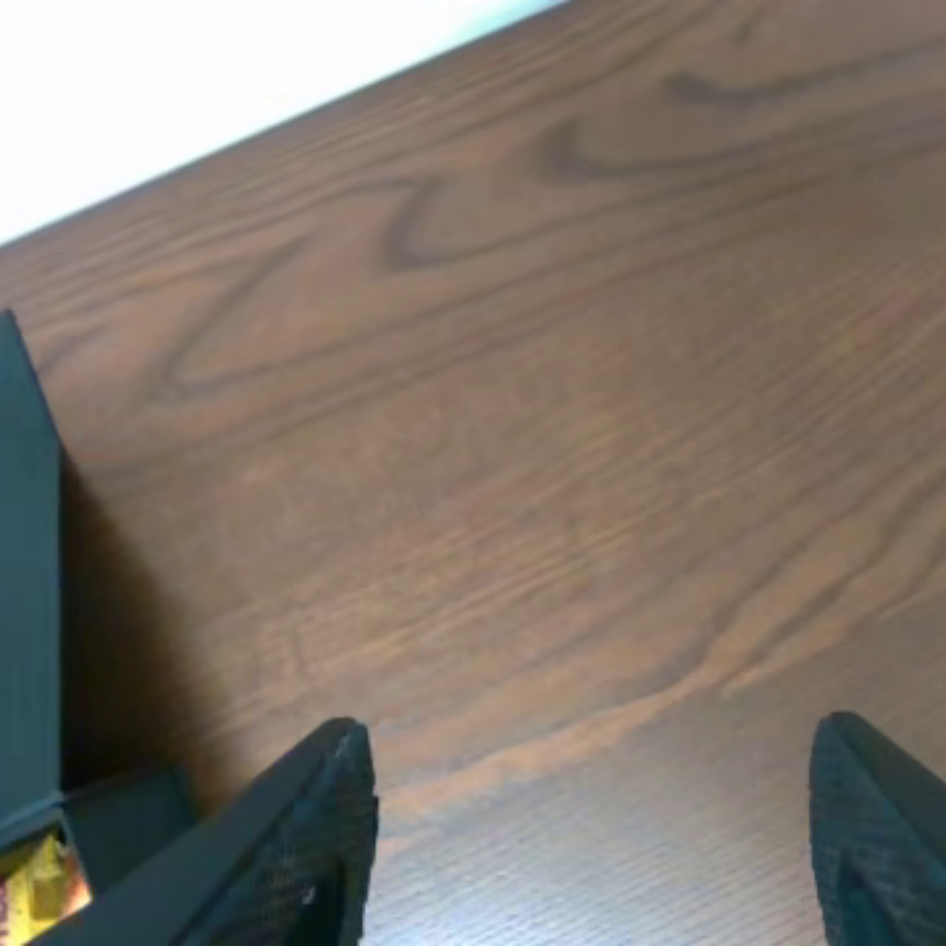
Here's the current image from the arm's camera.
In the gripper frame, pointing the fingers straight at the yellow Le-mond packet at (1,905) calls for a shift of 9 inches left and 9 inches down.
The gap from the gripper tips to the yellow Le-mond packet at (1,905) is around 15 inches.
